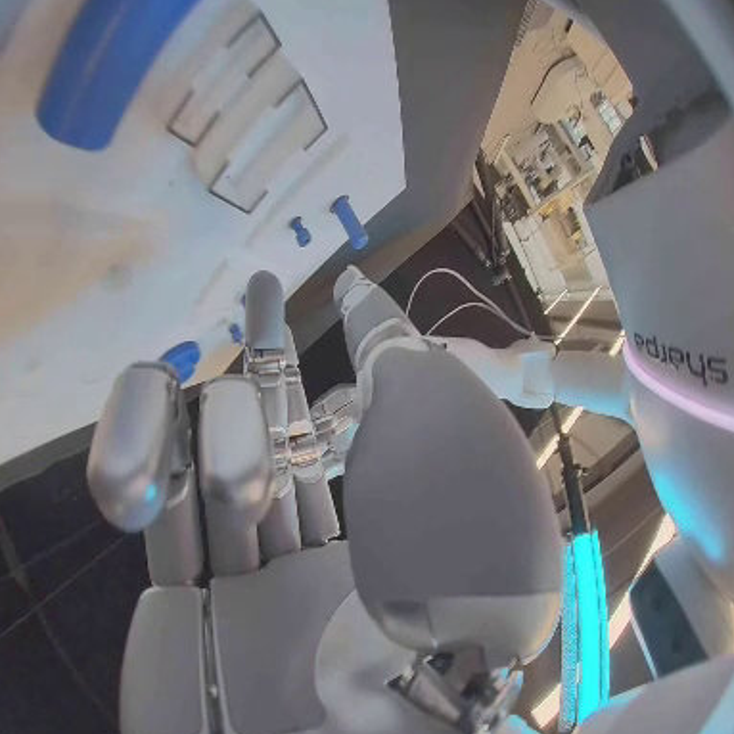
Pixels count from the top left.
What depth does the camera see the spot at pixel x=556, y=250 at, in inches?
Roughly 110.4 in.
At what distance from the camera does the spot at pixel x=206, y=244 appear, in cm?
16.2 cm.
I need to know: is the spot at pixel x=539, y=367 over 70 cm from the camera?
no
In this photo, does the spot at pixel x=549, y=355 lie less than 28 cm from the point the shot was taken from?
no
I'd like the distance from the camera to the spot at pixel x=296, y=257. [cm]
It's about 27.7 cm away.
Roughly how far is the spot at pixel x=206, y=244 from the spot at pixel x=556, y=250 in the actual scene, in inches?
Roughly 153.5 in in a straight line.
